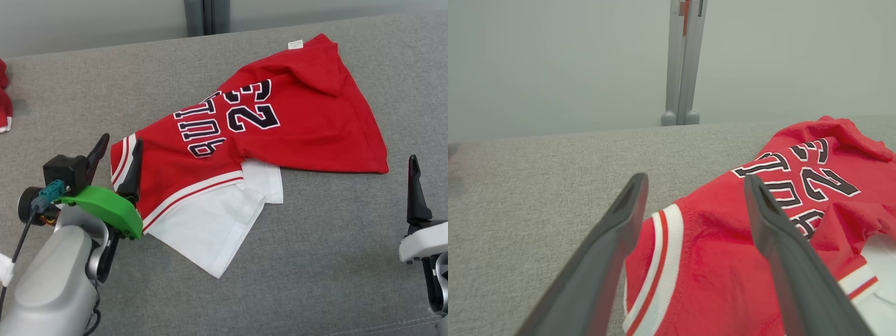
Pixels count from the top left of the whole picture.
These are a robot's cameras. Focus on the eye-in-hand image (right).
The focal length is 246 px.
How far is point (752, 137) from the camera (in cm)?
34.9
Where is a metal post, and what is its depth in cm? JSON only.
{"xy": [677, 56], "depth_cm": 57.0}
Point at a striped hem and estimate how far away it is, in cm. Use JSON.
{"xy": [663, 276], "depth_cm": 13.5}
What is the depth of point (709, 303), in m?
0.136
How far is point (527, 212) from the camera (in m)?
0.205
